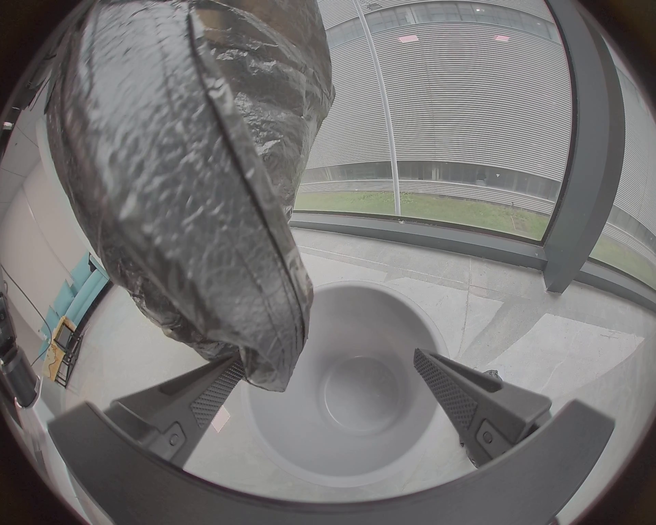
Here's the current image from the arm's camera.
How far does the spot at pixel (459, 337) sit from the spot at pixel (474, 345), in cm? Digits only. 4.0
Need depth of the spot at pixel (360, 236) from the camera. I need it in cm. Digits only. 69.2
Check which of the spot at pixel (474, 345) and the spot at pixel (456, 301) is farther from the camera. spot at pixel (456, 301)
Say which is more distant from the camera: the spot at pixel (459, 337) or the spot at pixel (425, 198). spot at pixel (425, 198)
